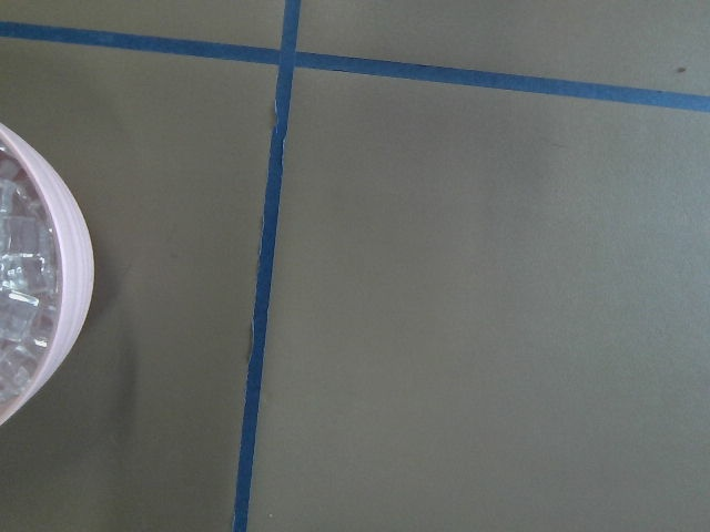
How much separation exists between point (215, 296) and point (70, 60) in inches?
7.28

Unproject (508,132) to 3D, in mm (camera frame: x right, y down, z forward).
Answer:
(102, -88, 343)

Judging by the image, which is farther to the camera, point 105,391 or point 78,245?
point 105,391

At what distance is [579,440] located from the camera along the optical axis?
35.6 cm

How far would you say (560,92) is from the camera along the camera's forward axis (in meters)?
0.342

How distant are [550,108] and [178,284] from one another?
0.912ft

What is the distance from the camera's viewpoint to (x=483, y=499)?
35.8 centimetres

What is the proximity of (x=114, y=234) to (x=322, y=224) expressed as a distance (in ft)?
0.462

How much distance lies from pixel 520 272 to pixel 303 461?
0.654 feet

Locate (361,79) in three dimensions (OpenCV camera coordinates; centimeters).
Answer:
(0.3, -12.3, 34.2)

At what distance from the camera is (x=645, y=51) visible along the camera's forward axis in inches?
13.37

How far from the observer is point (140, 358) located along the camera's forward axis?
35.3cm

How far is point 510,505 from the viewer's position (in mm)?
358

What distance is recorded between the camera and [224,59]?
341 millimetres

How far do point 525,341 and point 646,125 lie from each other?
0.545 ft

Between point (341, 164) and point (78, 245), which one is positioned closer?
point (78, 245)

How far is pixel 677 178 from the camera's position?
13.58 inches

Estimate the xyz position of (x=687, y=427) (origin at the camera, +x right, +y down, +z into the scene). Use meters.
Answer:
(0.230, 0.113, 0.355)

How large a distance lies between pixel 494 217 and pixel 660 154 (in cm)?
11.9

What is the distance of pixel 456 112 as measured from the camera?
343 millimetres

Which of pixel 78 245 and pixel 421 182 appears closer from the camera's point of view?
pixel 78 245
